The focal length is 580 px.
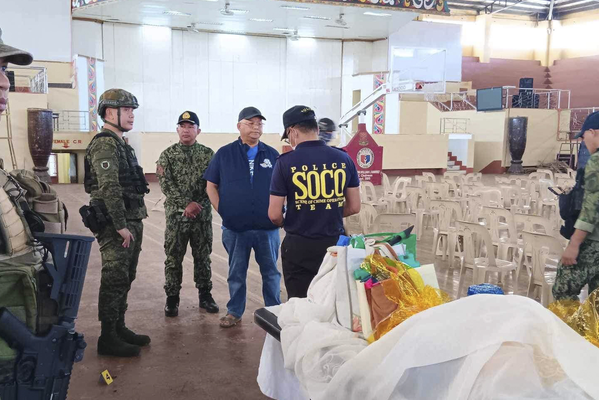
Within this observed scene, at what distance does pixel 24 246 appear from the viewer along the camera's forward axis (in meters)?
1.29

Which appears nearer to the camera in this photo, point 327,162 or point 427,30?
point 327,162

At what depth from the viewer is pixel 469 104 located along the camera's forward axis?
24408mm

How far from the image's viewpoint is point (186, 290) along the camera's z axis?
18.0 feet

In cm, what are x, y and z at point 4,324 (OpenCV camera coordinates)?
(-64, 27, 121)

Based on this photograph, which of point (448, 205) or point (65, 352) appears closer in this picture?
point (65, 352)

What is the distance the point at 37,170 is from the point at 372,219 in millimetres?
11462

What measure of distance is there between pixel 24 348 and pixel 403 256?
150 cm

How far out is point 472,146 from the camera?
2188 centimetres

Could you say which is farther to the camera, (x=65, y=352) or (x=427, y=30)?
(x=427, y=30)

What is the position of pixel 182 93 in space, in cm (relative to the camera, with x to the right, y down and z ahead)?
(-429, -389, 2130)

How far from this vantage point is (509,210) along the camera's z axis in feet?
21.5

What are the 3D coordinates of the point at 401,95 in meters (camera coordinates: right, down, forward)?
(3.88, -3.98, 23.14)

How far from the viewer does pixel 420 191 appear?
972 cm

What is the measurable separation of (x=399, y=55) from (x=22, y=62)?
929 inches

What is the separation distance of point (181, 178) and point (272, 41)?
18.9m

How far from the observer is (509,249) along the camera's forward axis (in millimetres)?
6517

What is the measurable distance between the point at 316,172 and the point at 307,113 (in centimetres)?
37

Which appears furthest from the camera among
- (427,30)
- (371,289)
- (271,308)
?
(427,30)

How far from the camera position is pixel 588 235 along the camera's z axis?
389 centimetres

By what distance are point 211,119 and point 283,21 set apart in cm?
442

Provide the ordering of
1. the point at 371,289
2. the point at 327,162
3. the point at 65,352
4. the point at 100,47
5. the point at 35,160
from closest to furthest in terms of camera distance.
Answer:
the point at 65,352
the point at 371,289
the point at 327,162
the point at 35,160
the point at 100,47

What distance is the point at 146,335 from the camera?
414 cm
